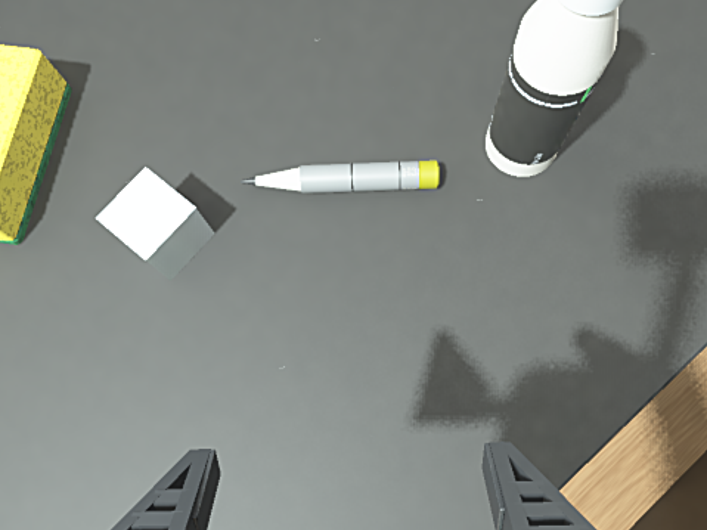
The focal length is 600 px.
Question: For the log: distance between the point at [0, 427] and the cube seen at [157, 223]?
Answer: 144 millimetres.

Question: How much distance lies between the marker seen at [353, 177] and the point at [301, 275], point to point?
Answer: 65 millimetres.

Question: From the camera's point of view, is the bottle seen at [560, 53] or the point at [564, 214] farther away?
Answer: The point at [564, 214].

Question: Is the cube seen at [157, 223] less than 460 millimetres out from the lens?
Answer: Yep.

Question: Guess how far the marker seen at [353, 177] is from the lens.
Answer: 354 millimetres.

Question: How far away from the viewer does the point at [226, 347] sit?
Answer: 342 millimetres.

Question: From where this photo was taken, how far away is the point at [71, 233]?
Answer: 369 millimetres.

